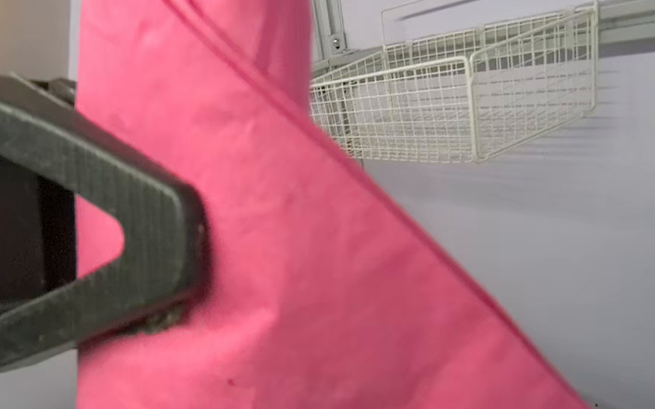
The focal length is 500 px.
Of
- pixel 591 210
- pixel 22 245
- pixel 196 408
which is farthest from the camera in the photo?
pixel 591 210

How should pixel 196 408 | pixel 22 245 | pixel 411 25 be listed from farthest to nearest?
pixel 411 25, pixel 22 245, pixel 196 408

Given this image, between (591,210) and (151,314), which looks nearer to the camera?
(151,314)

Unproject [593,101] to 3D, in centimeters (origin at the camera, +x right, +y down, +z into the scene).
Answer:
(23.5, -8.2, 56.4)

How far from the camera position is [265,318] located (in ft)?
0.235

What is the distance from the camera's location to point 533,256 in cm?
67.9

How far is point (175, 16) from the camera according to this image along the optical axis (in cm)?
6.9

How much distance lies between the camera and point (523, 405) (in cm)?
7.4

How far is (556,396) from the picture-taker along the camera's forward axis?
2.91 inches

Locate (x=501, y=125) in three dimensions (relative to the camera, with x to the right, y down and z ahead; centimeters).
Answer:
(18.3, -7.7, 65.0)

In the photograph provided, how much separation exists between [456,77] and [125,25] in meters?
0.641

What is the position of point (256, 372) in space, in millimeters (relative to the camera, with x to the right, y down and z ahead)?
(-11, 24, 73)

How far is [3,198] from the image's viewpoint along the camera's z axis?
10.0 cm

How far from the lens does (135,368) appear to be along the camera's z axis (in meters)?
0.082

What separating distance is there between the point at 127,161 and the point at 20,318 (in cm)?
4.3

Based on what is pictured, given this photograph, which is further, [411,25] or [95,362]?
[411,25]

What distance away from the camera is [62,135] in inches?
3.22

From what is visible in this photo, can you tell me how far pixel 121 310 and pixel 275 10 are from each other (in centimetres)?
4.9

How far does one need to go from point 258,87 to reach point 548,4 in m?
0.577

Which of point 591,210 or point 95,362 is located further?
point 591,210

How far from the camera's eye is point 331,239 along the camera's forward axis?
7.2cm

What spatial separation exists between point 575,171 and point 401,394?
23.10 inches

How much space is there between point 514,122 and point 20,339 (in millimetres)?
610
